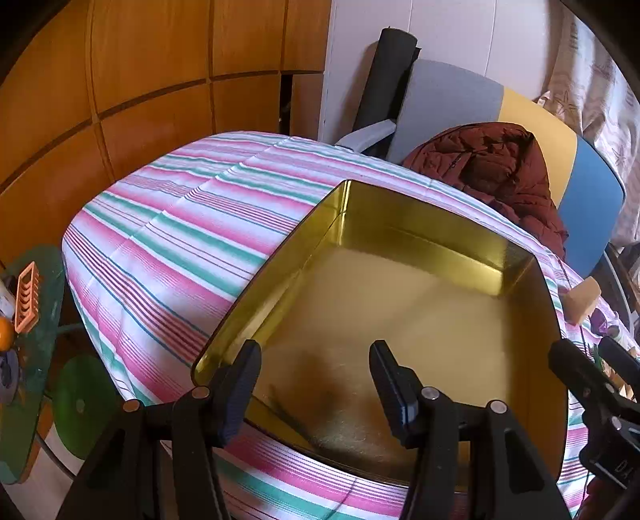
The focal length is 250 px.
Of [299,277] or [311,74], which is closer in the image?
[299,277]

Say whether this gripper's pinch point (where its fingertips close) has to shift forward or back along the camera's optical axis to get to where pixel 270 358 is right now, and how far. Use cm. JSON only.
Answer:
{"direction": "forward", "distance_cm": 5.4}

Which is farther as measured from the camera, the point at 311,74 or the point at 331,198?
the point at 311,74

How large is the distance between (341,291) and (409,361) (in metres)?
0.092

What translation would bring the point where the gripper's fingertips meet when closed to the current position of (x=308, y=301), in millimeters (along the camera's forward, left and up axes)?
(92, 6, 15)

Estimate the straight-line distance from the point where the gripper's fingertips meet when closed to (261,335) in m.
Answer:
0.078

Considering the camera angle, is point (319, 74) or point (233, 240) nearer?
point (233, 240)

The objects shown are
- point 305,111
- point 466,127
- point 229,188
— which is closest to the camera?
point 229,188

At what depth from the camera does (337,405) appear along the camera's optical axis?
0.165 m

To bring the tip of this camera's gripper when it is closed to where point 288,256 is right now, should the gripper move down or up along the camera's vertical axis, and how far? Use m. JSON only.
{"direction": "up", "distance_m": 0.054}

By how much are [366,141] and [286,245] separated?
0.570m

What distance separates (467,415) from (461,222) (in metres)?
0.254

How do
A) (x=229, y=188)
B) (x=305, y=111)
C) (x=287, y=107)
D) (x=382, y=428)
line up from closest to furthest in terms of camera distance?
(x=382, y=428) < (x=229, y=188) < (x=287, y=107) < (x=305, y=111)

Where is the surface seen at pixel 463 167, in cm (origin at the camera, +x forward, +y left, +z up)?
(69.2, -52.7, 39.7)

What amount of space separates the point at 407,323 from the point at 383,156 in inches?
37.38

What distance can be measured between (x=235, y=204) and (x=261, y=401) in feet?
0.845

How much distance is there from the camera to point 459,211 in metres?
0.352

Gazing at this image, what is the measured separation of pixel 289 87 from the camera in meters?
0.839

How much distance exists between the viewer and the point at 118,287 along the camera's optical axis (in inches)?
8.06

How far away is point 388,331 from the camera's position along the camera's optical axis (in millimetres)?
208

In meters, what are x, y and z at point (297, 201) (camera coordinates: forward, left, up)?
(0.331, 0.025, 0.109)

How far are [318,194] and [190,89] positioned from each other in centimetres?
58.4

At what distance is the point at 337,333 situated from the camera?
0.204 m

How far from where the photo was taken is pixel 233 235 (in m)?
0.274

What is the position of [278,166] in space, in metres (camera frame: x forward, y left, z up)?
(0.405, 0.066, 0.203)

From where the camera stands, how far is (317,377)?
178 millimetres

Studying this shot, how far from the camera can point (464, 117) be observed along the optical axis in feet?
2.095
